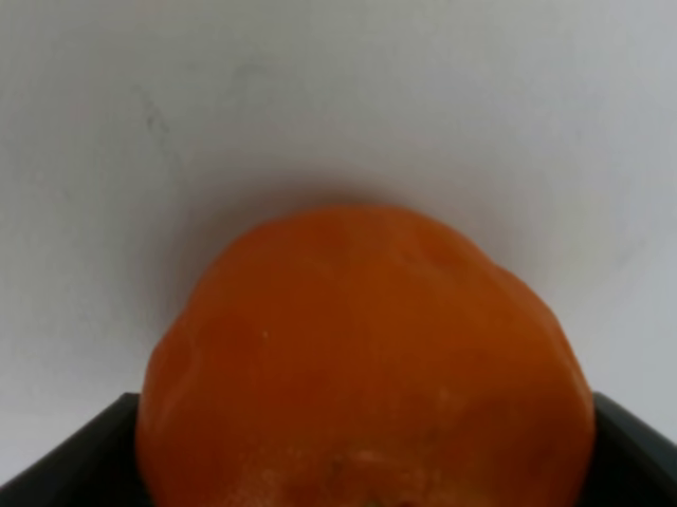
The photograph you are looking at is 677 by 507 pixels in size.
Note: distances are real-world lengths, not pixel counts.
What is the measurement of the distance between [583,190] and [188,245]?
0.073m

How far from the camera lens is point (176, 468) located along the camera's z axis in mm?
80

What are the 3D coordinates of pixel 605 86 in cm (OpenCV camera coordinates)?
(4.6, -2.8, 11.2)

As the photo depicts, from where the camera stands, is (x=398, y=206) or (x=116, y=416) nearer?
(x=116, y=416)

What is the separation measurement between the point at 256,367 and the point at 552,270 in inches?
2.92

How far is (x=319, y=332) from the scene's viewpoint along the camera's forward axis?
78 mm

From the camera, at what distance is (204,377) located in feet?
0.261

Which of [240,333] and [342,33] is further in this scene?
[342,33]

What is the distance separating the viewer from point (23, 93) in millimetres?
99

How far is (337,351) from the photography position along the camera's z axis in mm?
77

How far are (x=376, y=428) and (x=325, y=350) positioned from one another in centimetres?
1.1

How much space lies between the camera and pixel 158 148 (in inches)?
4.17

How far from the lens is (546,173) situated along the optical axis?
0.118 m

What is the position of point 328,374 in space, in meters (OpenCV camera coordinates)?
(-0.001, 0.015, 0.077)

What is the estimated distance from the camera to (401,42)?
0.338 feet

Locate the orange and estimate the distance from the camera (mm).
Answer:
(360, 370), 77 mm

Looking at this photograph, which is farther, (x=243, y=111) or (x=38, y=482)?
(x=243, y=111)

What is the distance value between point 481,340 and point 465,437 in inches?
0.47
